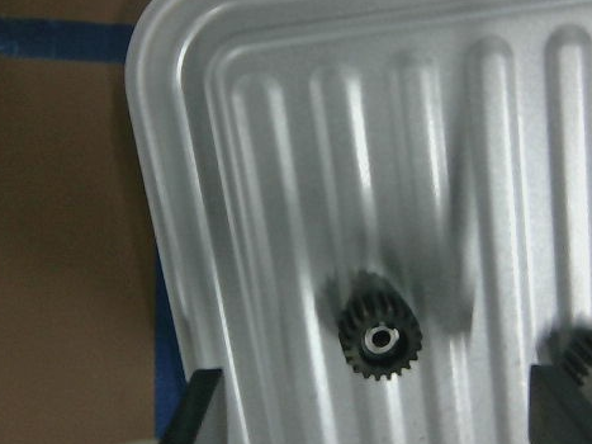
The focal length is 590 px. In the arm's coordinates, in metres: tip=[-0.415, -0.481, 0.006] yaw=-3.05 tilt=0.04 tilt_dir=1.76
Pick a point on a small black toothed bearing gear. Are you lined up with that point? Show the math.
Small black toothed bearing gear: at (380, 333)
Spot straight below the gripper: (374, 387)
Error right in the image ≈ 0.002 m
Error up in the image ≈ 0.014 m
Image right, in the arm's axes = (cos(yaw), sin(yaw)) = (cos(-3.05), sin(-3.05)) = (-0.996, -0.091)
Image up, in the arm's axes = (-sin(yaw), cos(yaw)) = (0.091, -0.996)
Move = error right * image right + error up * image up = 0.002 * (-0.996, -0.091) + 0.014 * (0.091, -0.996) = (-0.001, -0.014) m
Target = tip + move = (-0.415, -0.481) + (-0.001, -0.014) = (-0.416, -0.495) m
Distance to move = sqrt((-0.001)^2 + (-0.014)^2) = 0.014 m
Lined up (within 0.02 m)? 0.014 < 0.02, so yes
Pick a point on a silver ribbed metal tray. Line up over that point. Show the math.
Silver ribbed metal tray: at (478, 112)
Spot straight below the gripper: (374, 387)
Error right in the image ≈ 0.029 m
Error up in the image ≈ 0.074 m
Image right, in the arm's axes = (cos(yaw), sin(yaw)) = (cos(-3.05), sin(-3.05)) = (-0.996, -0.091)
Image up, in the arm's axes = (-sin(yaw), cos(yaw)) = (0.091, -0.996)
Move = error right * image right + error up * image up = 0.029 * (-0.996, -0.091) + 0.074 * (0.091, -0.996) = (-0.022, -0.076) m
Target = tip + move = (-0.415, -0.481) + (-0.022, -0.076) = (-0.437, -0.557) m
Distance to move = sqrt((-0.022)^2 + (-0.076)^2) = 0.079 m
Lined up to begin with (within 0.02 m)? 0.079 >= 0.02, so no
